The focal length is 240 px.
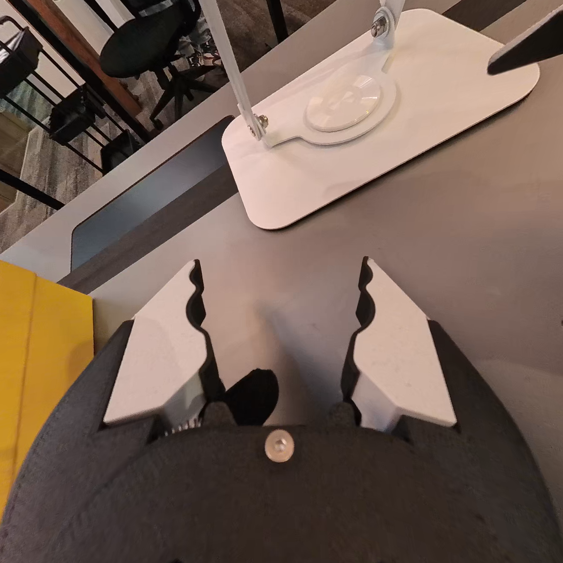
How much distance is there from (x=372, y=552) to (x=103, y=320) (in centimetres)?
26.7

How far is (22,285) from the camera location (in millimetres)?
186

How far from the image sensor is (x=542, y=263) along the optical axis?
0.409 ft

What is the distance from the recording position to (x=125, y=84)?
1.85m

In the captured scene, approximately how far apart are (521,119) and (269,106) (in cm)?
21.0

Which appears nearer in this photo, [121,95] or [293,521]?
[293,521]

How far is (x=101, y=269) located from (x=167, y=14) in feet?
5.69

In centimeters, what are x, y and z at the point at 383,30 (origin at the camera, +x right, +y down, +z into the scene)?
(8.8, -21.5, 20.3)

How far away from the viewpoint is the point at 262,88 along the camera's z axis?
0.897 ft

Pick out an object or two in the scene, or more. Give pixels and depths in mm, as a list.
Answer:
- grey table (426, 259): 146 mm

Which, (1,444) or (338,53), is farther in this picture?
(338,53)

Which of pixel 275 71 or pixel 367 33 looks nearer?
pixel 367 33

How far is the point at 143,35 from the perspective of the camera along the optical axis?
1.26 metres

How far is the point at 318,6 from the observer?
1.62 meters

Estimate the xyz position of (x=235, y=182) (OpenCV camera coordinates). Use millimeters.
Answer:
(-45, -97, 233)

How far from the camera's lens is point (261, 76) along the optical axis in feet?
0.93

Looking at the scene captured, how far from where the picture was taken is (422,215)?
0.512 feet

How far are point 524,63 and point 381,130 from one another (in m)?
0.10
